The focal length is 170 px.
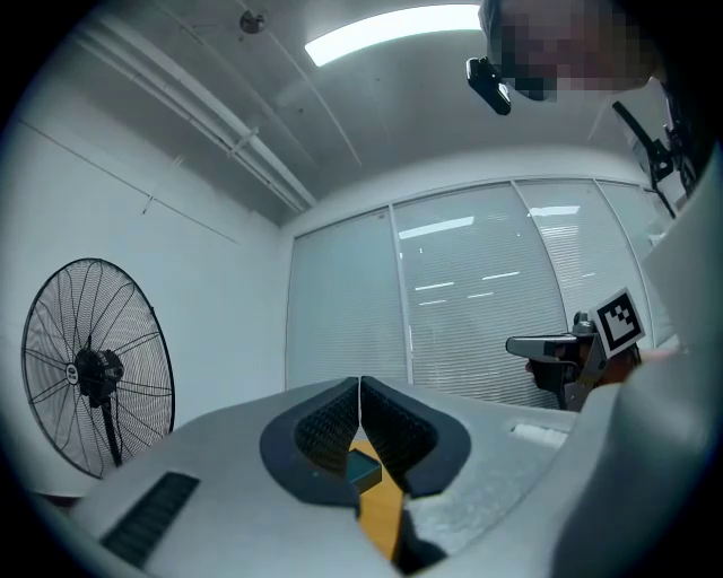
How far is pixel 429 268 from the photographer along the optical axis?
3.862 feet

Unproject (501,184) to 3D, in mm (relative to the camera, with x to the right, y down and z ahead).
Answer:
(1203, -910, 1098)

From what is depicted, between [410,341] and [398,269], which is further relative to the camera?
[398,269]

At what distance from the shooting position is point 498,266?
3.237ft

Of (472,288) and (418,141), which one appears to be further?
(418,141)

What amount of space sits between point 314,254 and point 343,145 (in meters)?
1.639

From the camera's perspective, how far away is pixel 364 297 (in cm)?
131.1

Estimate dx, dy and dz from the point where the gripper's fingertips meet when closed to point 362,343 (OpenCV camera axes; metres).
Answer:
(-0.008, 0.347, 1.108)

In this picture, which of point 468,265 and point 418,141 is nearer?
point 468,265

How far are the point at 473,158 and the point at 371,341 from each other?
1.948 metres

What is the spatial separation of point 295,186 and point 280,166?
27.1 centimetres

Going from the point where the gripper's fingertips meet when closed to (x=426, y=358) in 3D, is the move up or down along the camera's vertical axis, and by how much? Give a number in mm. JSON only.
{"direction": "down", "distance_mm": 396}

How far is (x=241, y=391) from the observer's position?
1.087 m

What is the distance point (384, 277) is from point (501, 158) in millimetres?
1675

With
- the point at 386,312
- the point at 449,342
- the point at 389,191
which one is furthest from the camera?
the point at 389,191

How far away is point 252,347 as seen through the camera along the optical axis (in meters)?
1.307

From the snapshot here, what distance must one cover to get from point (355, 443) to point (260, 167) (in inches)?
87.09

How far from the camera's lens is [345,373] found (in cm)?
120.0

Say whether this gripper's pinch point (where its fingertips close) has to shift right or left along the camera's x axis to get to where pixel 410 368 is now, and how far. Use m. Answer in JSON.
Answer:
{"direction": "right", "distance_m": 0.308}

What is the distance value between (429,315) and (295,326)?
45.43 inches

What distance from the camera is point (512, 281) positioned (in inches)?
36.55

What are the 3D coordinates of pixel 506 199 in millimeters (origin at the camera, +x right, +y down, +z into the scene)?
(1186, -742, 1057)

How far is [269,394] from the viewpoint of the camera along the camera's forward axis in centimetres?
127.3

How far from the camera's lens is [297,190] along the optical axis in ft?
5.300

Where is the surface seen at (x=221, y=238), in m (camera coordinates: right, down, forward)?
(-1.284, -0.465, 1.277)

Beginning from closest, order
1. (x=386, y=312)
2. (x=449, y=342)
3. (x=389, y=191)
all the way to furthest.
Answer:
(x=449, y=342), (x=386, y=312), (x=389, y=191)

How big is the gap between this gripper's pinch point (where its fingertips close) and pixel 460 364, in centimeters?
110.8
